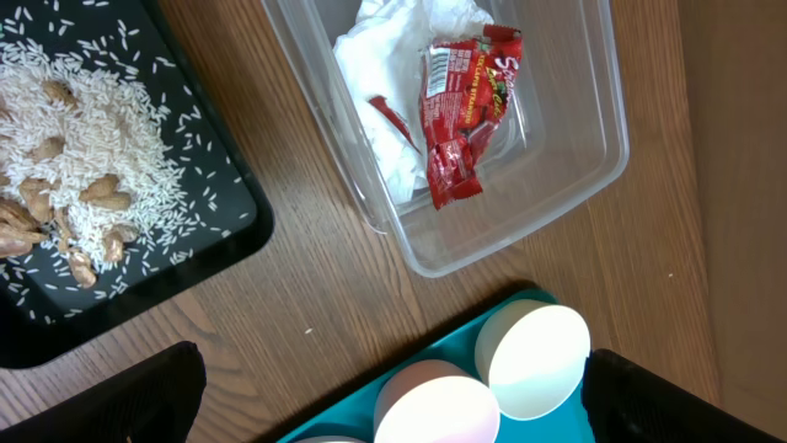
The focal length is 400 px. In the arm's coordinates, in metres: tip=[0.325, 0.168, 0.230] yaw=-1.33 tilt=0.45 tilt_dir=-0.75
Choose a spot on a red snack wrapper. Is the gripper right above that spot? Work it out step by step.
Red snack wrapper: at (471, 68)
Spot straight below the gripper: (280, 204)
Error right in the picture ≈ 0.123 m
Error up in the picture ≈ 0.098 m
Picture right, in the arm's axes = (cos(yaw), sin(yaw)) = (cos(-1.33), sin(-1.33)) = (0.238, -0.971)
Picture up, in the arm's axes = (-sin(yaw), cos(yaw)) = (0.971, 0.238)
Move = error right * picture right + error up * picture up = 0.123 * (0.238, -0.971) + 0.098 * (0.971, 0.238) = (0.124, -0.096) m
Target = tip + move = (0.325, 0.168) + (0.124, -0.096) = (0.449, 0.072) m
Length of the move = sqrt(0.124^2 + (-0.096)^2) = 0.157 m
Lined up (within 0.02 m)? 0.157 >= 0.02, so no
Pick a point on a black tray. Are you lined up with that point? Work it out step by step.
Black tray: at (75, 314)
Spot straight below the gripper: (280, 204)
Error right in the picture ≈ -0.142 m
Error up in the picture ≈ -0.071 m
Picture right, in the arm's axes = (cos(yaw), sin(yaw)) = (cos(-1.33), sin(-1.33)) = (0.238, -0.971)
Picture up, in the arm's axes = (-sin(yaw), cos(yaw)) = (0.971, 0.238)
Move = error right * picture right + error up * picture up = -0.142 * (0.238, -0.971) + (-0.071) * (0.971, 0.238) = (-0.103, 0.121) m
Target = tip + move = (0.325, 0.168) + (-0.103, 0.121) = (0.222, 0.289) m
Length of the move = sqrt((-0.103)^2 + 0.121^2) = 0.159 m
Lined up (within 0.02 m)? 0.159 >= 0.02, so no
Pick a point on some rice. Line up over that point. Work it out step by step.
Rice: at (116, 147)
Spot straight below the gripper: (280, 204)
Error right in the picture ≈ -0.102 m
Error up in the picture ≈ 0.045 m
Picture right, in the arm's axes = (cos(yaw), sin(yaw)) = (cos(-1.33), sin(-1.33)) = (0.238, -0.971)
Picture up, in the arm's axes = (-sin(yaw), cos(yaw)) = (0.971, 0.238)
Move = error right * picture right + error up * picture up = -0.102 * (0.238, -0.971) + 0.045 * (0.971, 0.238) = (0.019, 0.110) m
Target = tip + move = (0.325, 0.168) + (0.019, 0.110) = (0.344, 0.278) m
Length of the move = sqrt(0.019^2 + 0.110^2) = 0.112 m
Lined up before moving (within 0.02 m)? 0.112 >= 0.02, so no
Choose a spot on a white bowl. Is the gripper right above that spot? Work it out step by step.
White bowl: at (534, 337)
Spot straight below the gripper: (280, 204)
Error right in the picture ≈ 0.216 m
Error up in the picture ≈ -0.128 m
Picture right, in the arm's axes = (cos(yaw), sin(yaw)) = (cos(-1.33), sin(-1.33)) = (0.238, -0.971)
Picture up, in the arm's axes = (-sin(yaw), cos(yaw)) = (0.971, 0.238)
Move = error right * picture right + error up * picture up = 0.216 * (0.238, -0.971) + (-0.128) * (0.971, 0.238) = (-0.073, -0.240) m
Target = tip + move = (0.325, 0.168) + (-0.073, -0.240) = (0.252, -0.072) m
Length of the move = sqrt((-0.073)^2 + (-0.240)^2) = 0.251 m
Lined up (within 0.02 m)? 0.251 >= 0.02, so no
